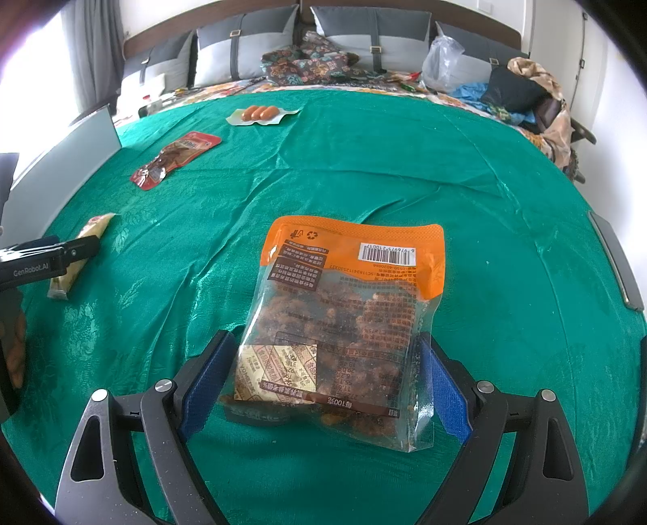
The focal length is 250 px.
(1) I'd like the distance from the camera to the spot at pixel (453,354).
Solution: about 10.8 centimetres
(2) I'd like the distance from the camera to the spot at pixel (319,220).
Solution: about 14.6 centimetres
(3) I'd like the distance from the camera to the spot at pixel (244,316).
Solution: about 12.4 centimetres
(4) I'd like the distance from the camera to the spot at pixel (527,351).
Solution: about 10.3 centimetres
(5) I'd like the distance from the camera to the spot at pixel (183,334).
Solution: about 11.6 centimetres
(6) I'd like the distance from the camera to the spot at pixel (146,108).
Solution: about 71.0 centimetres
